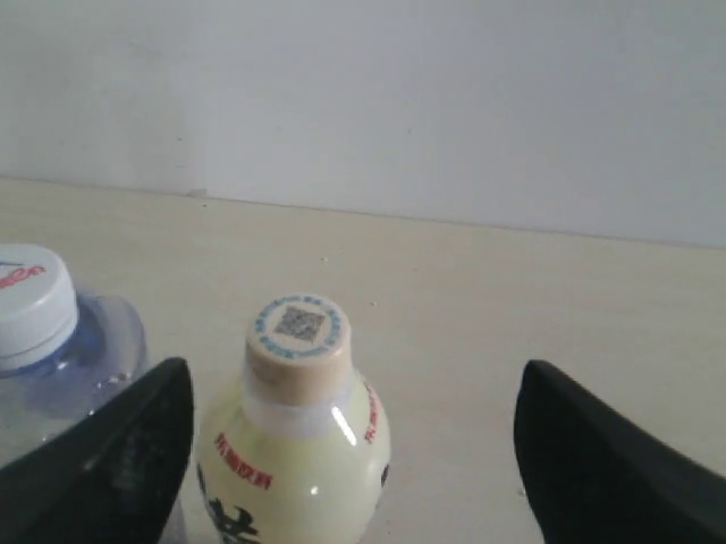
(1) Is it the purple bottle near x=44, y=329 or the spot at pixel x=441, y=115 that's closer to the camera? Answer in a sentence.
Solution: Comparing the purple bottle near x=44, y=329 with the spot at pixel x=441, y=115, the nearer to the camera is the purple bottle near x=44, y=329.
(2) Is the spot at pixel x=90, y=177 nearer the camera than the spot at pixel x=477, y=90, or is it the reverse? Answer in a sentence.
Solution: The nearer to the camera, of the spot at pixel x=90, y=177 and the spot at pixel x=477, y=90, is the spot at pixel x=477, y=90.
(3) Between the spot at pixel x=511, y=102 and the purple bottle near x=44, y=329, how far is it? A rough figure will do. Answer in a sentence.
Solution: Measured in 3D, the distance from the purple bottle near x=44, y=329 to the spot at pixel x=511, y=102 is 44 cm.
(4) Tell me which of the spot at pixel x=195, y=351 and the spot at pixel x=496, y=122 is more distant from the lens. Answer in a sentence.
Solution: Between the spot at pixel x=195, y=351 and the spot at pixel x=496, y=122, the more distant from the lens is the spot at pixel x=496, y=122.
